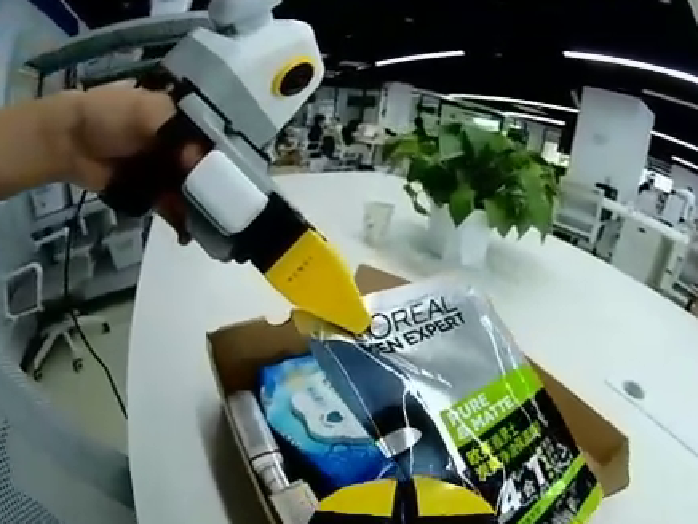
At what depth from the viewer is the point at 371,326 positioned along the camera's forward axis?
144 mm

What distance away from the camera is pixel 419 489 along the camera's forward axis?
0.277 ft

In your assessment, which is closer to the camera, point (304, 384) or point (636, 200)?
point (304, 384)

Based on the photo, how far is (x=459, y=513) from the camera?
67mm

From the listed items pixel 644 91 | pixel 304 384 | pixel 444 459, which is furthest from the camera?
pixel 644 91

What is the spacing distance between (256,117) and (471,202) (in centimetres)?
46.1

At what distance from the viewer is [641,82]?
304.0 cm

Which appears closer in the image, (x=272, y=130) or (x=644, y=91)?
(x=272, y=130)

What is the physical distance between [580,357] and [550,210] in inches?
11.94

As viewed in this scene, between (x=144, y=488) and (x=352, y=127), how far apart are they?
262.36 inches

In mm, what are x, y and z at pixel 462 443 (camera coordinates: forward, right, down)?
(117, 45, 73)

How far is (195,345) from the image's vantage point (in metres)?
0.411

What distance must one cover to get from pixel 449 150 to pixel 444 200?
108 mm

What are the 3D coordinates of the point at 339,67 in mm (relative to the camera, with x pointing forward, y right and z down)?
(5905, -322, -3859)

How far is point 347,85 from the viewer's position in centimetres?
613.4

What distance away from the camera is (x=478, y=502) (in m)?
0.071

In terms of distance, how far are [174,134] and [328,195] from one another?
43.44 inches

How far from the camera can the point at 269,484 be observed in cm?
21.4

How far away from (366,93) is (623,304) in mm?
6649

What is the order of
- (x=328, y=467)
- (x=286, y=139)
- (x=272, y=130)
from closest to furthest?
(x=272, y=130), (x=328, y=467), (x=286, y=139)

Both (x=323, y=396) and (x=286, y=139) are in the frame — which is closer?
(x=323, y=396)

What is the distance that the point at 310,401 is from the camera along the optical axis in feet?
0.935

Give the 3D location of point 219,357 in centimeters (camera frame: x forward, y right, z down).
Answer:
(30.3, -12.8, 8.7)
